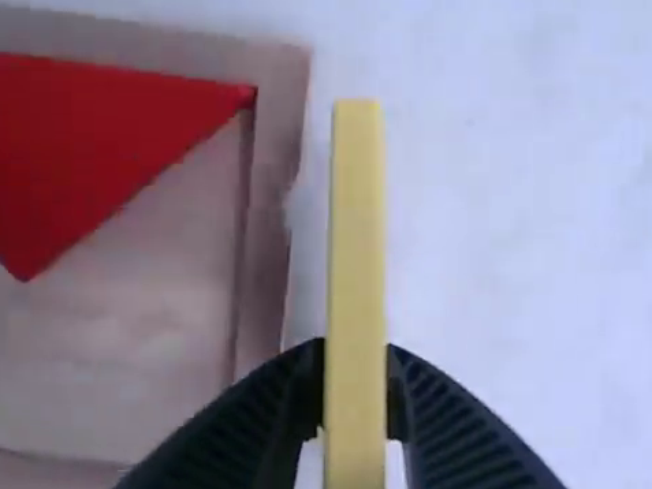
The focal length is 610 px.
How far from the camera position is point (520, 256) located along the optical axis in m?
0.14

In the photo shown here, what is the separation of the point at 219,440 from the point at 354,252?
0.04 m

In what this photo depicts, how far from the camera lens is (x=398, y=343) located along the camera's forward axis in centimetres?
14.5

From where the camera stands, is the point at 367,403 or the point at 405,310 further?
the point at 405,310

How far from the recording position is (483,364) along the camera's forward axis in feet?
0.47

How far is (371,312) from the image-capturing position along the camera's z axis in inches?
4.10

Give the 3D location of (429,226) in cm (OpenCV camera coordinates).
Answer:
(2.3, -0.4, 13.6)

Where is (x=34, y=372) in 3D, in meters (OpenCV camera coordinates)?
(-0.069, 0.030, 0.151)

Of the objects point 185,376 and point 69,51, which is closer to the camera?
point 69,51

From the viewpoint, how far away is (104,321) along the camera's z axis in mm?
146

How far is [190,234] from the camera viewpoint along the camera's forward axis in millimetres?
136

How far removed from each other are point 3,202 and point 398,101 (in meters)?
0.08

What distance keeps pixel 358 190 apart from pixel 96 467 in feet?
0.34

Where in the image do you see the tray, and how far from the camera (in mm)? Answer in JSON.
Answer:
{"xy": [127, 288], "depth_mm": 143}

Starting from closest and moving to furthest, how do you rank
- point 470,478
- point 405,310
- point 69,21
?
point 470,478 → point 69,21 → point 405,310

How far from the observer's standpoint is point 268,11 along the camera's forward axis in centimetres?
12.6

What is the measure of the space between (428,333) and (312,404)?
0.04 meters

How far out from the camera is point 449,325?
5.62 inches
